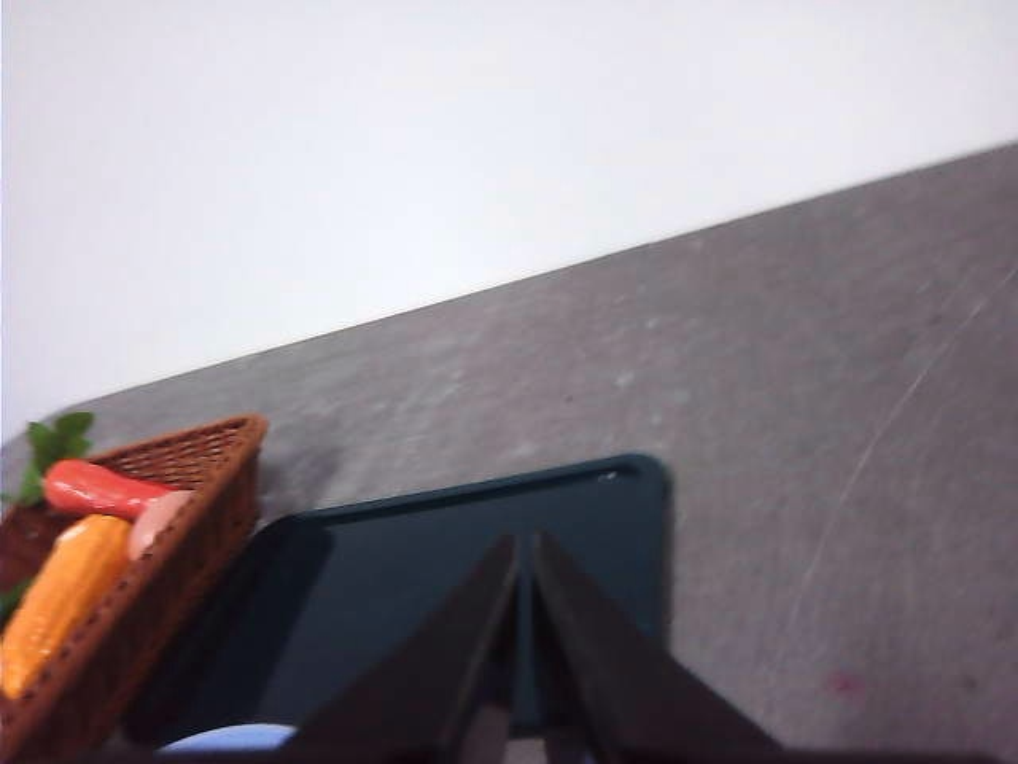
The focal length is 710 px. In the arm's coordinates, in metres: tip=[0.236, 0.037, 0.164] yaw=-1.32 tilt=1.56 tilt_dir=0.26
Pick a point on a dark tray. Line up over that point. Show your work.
Dark tray: pixel (330, 588)
Going straight down, the gripper lands: below the picture
Offset right in the picture ≈ -0.170 m
Offset up in the picture ≈ 0.225 m
Picture right, in the arm's axes = (cos(yaw), sin(yaw)) = (cos(-1.32), sin(-1.32)) = (0.248, -0.969)
Picture up, in the arm's axes = (-sin(yaw), cos(yaw)) = (0.969, 0.248)
Move = offset right × picture right + offset up × picture up = -0.170 × (0.248, -0.969) + 0.225 × (0.969, 0.248) = (0.176, 0.221) m
Target = tip + move = (0.236, 0.037) + (0.176, 0.221) = (0.412, 0.258) m
Distance to move = √(0.176² + 0.221²) = 0.283 m
Already lined up (within 0.02 m)? 0.283 ≥ 0.02, so no
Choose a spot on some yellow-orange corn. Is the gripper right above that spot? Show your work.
Yellow-orange corn: pixel (86, 561)
Going straight down, the gripper lands: below the picture
Offset right in the picture ≈ -0.302 m
Offset up in the picture ≈ 0.245 m
Picture right, in the arm's axes = (cos(yaw), sin(yaw)) = (cos(-1.32), sin(-1.32)) = (0.248, -0.969)
Picture up, in the arm's axes = (-sin(yaw), cos(yaw)) = (0.969, 0.248)
Move = offset right × picture right + offset up × picture up = -0.302 × (0.248, -0.969) + 0.245 × (0.969, 0.248) = (0.163, 0.353) m
Target = tip + move = (0.236, 0.037) + (0.163, 0.353) = (0.399, 0.390) m
Distance to move = √(0.163² + 0.353²) = 0.389 m
Lined up (within 0.02 m)? 0.389 ≥ 0.02, so no
